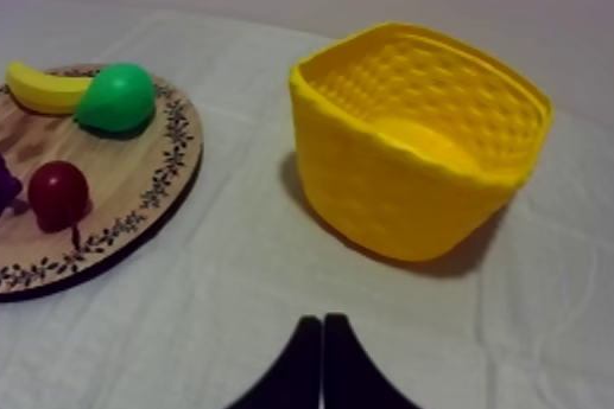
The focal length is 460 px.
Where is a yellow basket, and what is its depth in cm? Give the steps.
Position in the image: (404, 190)
Edges: (290, 84), (512, 194)
Size in the image = sqrt((512 - 290)**2 + (194 - 84)**2) = 248 px
Real size ~ 16.0 cm
Depth = focal length * real size / size in the image = 460 * 16.0 / 248 = 29.7 cm
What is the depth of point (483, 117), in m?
0.433
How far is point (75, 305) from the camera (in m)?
0.260
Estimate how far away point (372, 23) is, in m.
0.576
